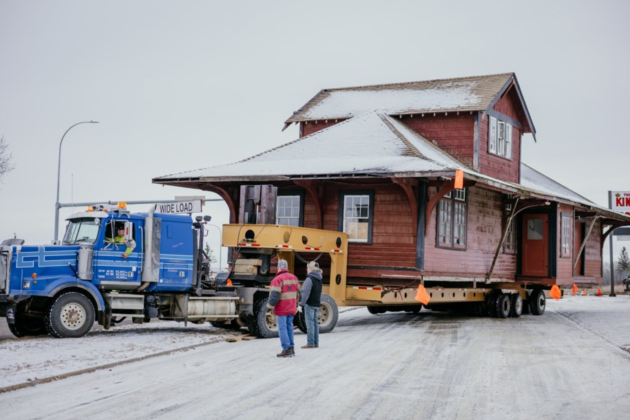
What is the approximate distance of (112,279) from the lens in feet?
55.9

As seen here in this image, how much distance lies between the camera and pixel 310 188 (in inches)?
904

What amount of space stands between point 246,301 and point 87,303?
362 centimetres

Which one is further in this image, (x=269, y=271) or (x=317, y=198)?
(x=317, y=198)

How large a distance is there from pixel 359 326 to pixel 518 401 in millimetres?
11273

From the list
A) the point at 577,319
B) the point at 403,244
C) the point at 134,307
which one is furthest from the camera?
the point at 577,319

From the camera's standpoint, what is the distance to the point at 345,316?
25.7 m

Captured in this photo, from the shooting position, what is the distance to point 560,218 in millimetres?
29075

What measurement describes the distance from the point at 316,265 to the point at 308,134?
1436 centimetres

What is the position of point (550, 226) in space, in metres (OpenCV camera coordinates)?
(9.20, 0.63, 28.84)

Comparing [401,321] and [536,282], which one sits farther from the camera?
[536,282]

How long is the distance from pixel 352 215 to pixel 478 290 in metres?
5.99

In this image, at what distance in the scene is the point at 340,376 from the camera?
11.5 metres

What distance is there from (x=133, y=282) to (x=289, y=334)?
524 centimetres

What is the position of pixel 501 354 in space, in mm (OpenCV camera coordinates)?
(3675, 2854, 14545)

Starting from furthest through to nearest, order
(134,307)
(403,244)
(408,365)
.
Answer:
(403,244) > (134,307) > (408,365)

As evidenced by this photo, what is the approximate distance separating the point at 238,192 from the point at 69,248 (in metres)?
8.73

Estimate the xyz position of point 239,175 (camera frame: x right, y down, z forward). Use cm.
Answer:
(-235, -108, 2297)

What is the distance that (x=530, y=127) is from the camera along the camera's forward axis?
30616mm

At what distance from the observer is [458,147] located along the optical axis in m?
26.8

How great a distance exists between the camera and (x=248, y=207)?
64.3ft

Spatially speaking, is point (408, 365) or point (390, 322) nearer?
point (408, 365)

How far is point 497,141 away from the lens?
28.2 metres
